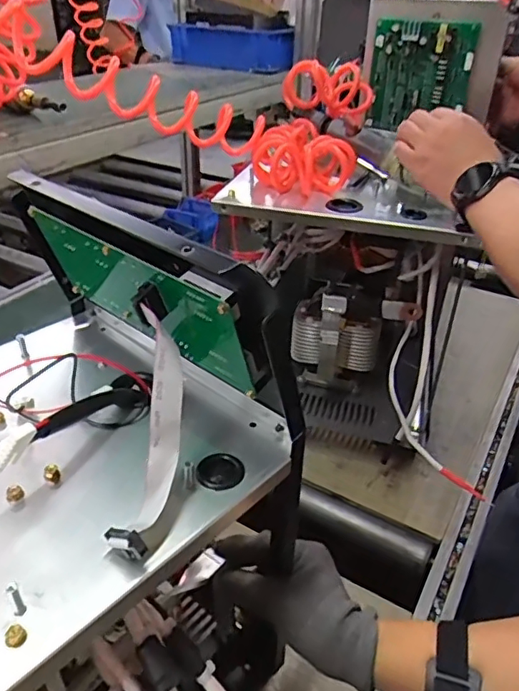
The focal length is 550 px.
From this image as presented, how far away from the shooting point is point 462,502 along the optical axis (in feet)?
2.36

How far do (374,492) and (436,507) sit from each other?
0.269 ft

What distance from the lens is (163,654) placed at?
31.6 cm

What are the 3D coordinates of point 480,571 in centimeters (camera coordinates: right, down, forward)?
(24.2, 24.8, 60.8)

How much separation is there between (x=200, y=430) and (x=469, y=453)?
555mm

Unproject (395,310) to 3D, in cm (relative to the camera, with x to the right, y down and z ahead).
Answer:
(17.0, -4.4, 69.0)

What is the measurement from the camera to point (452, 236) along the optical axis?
578 mm

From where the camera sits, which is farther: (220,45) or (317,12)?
(220,45)

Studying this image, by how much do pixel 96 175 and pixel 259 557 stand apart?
1.68 meters

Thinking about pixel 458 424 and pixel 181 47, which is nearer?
pixel 458 424

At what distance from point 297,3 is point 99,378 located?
106.9cm

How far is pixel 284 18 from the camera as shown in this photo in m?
1.26

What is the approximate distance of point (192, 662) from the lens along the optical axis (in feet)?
1.09

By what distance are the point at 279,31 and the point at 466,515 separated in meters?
1.02

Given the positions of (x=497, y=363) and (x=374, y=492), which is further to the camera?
(x=497, y=363)

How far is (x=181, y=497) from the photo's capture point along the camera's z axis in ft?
1.08

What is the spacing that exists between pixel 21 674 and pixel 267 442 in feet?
0.63

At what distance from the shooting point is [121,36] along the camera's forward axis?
6.564 ft

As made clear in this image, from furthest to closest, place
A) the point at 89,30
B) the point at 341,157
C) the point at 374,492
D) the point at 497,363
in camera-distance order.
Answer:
1. the point at 89,30
2. the point at 497,363
3. the point at 374,492
4. the point at 341,157

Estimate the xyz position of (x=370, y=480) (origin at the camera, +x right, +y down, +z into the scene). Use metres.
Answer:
(0.152, 0.184, 0.756)

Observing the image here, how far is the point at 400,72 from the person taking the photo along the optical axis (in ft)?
2.45

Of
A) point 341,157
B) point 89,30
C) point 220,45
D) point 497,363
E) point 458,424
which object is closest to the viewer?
point 341,157

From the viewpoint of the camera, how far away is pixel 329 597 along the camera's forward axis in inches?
16.88
